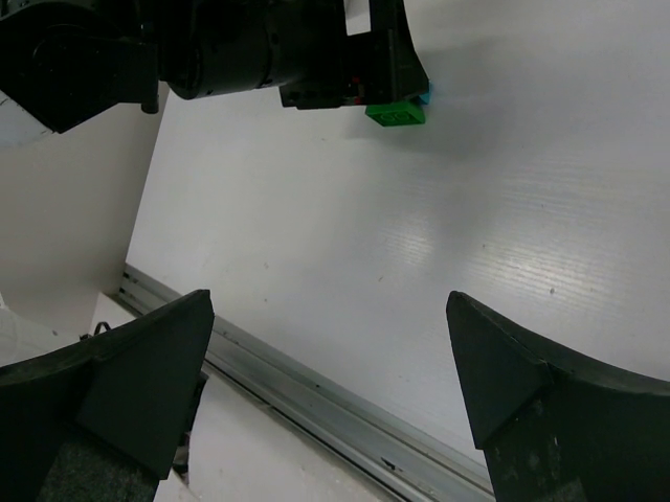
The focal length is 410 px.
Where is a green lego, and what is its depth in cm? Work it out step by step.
Pixel: (403, 112)
Edges: (369, 116), (423, 111)
Size in the image = √((423 - 369)² + (116 - 111)²) = 54 px
Physical size ≈ 5.0 cm
Distance from the camera = focal length · physical size / size in the image = 410 · 5.0 / 54 = 38.0 cm
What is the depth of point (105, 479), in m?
0.085
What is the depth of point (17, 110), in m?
0.203
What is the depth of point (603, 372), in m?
0.076
